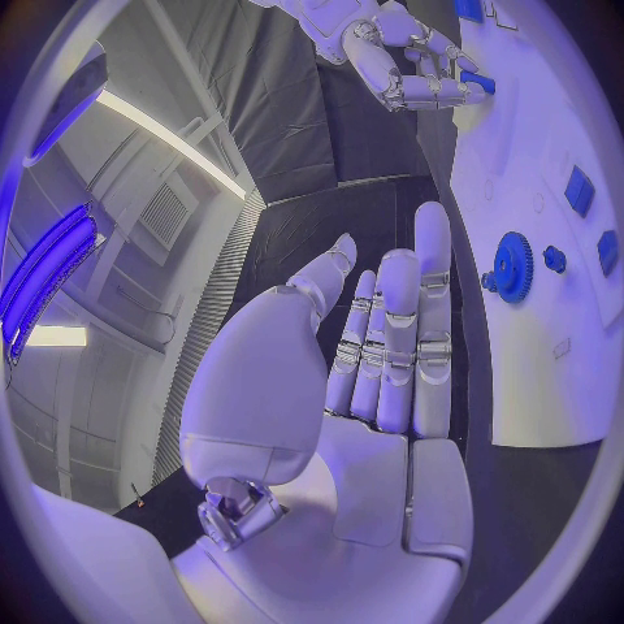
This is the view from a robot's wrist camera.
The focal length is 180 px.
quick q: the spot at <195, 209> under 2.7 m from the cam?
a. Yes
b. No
a

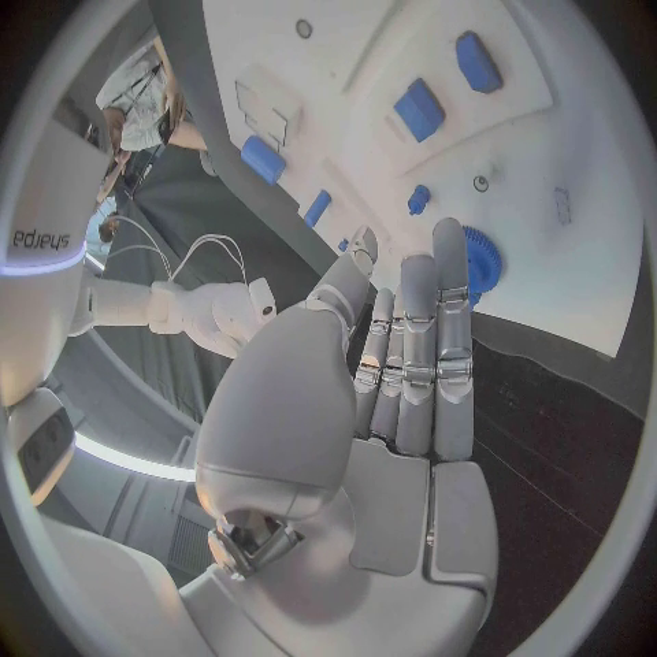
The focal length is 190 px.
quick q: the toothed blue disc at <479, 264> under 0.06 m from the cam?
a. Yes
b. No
b

